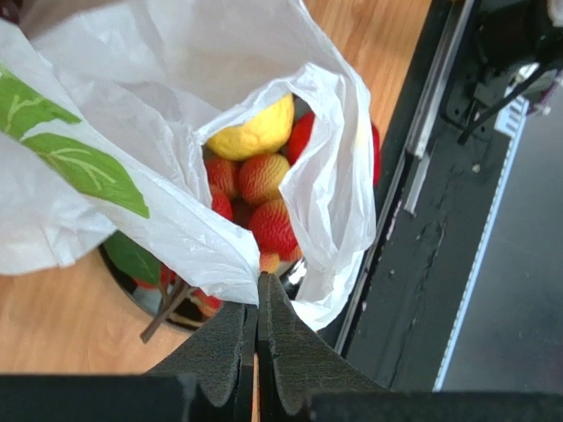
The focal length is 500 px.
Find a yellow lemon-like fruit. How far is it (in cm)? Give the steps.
Pixel: (255, 138)
Opposite edges: (220, 156), (294, 116)
Size in pixels = sqrt((294 - 220)**2 + (156 - 116)**2) = 84 px
True size ~ 6.5 cm
Distance = focal length * true size / size in pixels = 500 * 6.5 / 84 = 38.7 cm
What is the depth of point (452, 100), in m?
0.507
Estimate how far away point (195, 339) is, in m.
0.097
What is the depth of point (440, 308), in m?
0.521
